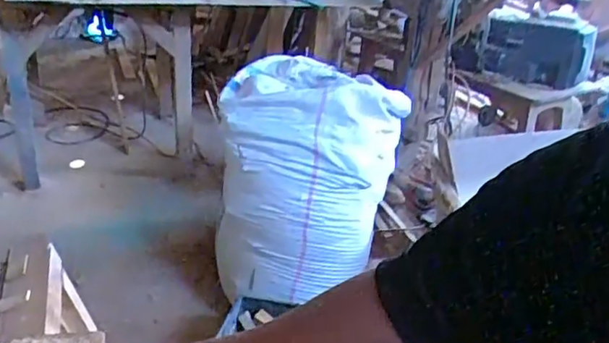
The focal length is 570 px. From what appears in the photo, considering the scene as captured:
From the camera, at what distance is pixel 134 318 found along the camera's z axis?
1754mm

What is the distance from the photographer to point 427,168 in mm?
2225

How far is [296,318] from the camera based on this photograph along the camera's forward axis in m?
0.331

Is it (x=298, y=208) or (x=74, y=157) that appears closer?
(x=298, y=208)

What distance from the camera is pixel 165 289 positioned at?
1784 millimetres

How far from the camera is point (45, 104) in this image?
8.045 ft

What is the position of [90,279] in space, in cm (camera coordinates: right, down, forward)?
(-63.6, 32.2, 170.9)

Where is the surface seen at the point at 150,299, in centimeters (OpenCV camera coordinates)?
(-47.3, 39.5, 176.9)

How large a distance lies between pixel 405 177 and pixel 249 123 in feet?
3.171

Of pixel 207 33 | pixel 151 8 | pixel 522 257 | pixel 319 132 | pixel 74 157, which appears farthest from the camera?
pixel 207 33

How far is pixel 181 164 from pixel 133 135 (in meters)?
0.319

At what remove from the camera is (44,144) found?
2299 millimetres

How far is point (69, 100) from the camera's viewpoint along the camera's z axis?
2.573 metres

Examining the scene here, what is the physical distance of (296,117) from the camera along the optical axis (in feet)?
4.512

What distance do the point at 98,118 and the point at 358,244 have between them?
1557 mm

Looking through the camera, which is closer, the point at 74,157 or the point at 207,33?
the point at 74,157

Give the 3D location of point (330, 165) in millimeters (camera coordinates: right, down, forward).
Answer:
(63, -15, 1403)

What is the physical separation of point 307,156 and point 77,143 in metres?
1.401

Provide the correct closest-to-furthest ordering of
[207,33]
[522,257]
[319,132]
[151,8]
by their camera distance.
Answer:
1. [522,257]
2. [319,132]
3. [151,8]
4. [207,33]

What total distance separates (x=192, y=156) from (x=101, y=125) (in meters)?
0.531

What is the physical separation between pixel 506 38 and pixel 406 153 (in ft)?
1.761

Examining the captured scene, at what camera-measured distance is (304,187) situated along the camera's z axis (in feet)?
4.648

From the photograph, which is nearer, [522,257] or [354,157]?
[522,257]
